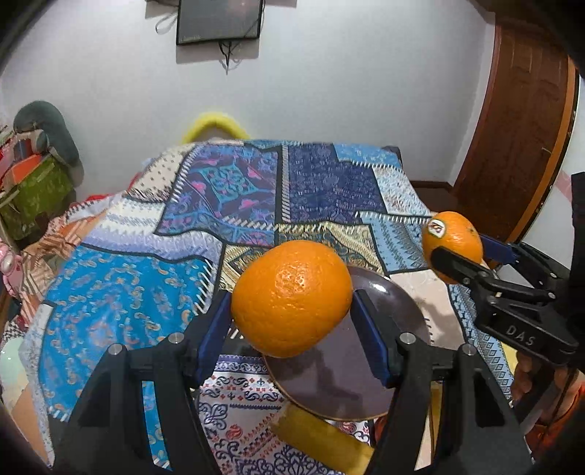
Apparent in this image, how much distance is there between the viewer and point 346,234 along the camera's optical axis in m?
0.356

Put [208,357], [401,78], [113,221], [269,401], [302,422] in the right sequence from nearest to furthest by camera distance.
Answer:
1. [208,357]
2. [302,422]
3. [269,401]
4. [113,221]
5. [401,78]

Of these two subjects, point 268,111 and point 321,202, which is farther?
point 268,111

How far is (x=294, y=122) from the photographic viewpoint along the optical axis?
45.56 inches

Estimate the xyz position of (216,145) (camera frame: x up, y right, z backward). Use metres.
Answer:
(0.205, -0.173, -0.463)

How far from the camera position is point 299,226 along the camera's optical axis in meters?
0.363

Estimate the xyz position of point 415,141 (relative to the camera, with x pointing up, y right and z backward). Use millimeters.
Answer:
(718, 936, -1434)

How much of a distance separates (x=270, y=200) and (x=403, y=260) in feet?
0.822

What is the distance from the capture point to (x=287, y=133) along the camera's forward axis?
1197mm

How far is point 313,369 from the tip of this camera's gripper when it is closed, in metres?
0.115

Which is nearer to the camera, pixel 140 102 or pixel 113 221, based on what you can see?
pixel 113 221

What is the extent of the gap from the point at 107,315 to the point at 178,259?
0.123m

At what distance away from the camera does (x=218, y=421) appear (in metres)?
0.143

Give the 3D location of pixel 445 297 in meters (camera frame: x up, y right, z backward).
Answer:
(-0.093, 0.227, -0.269)

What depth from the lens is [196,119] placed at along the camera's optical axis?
0.989 meters

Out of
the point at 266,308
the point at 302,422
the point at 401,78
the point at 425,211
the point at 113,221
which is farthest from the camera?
the point at 401,78

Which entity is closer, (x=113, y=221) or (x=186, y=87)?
(x=113, y=221)

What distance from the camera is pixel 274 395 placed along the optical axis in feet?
0.568

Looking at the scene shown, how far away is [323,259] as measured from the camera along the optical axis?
0.104m

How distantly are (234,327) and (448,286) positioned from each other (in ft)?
1.013

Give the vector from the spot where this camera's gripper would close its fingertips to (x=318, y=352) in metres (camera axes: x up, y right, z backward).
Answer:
(-0.086, 0.027, -0.078)

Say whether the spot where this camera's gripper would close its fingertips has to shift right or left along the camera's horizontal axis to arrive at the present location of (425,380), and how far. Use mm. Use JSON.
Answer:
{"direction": "right", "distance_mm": 40}

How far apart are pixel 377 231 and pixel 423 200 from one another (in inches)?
63.95

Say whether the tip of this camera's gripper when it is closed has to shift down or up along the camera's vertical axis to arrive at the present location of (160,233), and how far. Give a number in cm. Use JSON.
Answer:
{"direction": "up", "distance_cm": 3.8}

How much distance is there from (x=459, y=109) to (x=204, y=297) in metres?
2.142

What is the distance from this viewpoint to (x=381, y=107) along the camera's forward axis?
1.191m

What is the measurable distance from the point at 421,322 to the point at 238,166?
417 millimetres
